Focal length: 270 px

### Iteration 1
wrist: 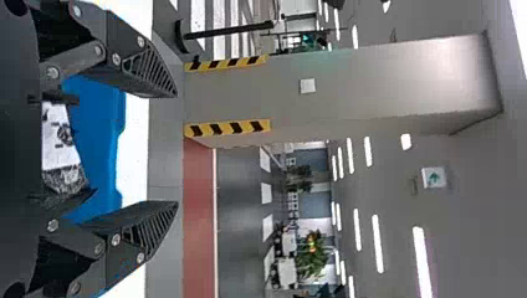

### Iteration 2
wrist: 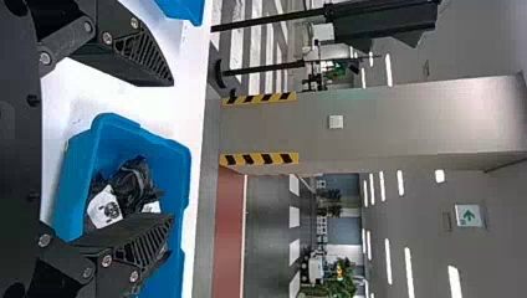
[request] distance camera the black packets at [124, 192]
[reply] Approximately 41 centimetres
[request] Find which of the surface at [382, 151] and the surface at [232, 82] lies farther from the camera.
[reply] The surface at [232, 82]
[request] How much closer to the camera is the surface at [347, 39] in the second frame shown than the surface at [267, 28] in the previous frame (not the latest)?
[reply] 53 centimetres
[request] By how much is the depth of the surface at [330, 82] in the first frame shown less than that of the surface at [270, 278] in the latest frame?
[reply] 226 centimetres
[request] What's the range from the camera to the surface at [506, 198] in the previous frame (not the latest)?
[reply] Approximately 215 centimetres
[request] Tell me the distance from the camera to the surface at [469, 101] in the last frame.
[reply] Approximately 228 centimetres
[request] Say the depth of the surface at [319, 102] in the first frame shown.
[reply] Approximately 235 centimetres
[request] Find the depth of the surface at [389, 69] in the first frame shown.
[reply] Approximately 232 centimetres
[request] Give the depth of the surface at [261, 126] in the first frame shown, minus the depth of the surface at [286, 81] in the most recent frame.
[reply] -428 centimetres
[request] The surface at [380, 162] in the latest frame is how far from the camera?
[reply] Approximately 252 centimetres
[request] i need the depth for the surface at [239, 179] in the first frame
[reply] Approximately 462 centimetres
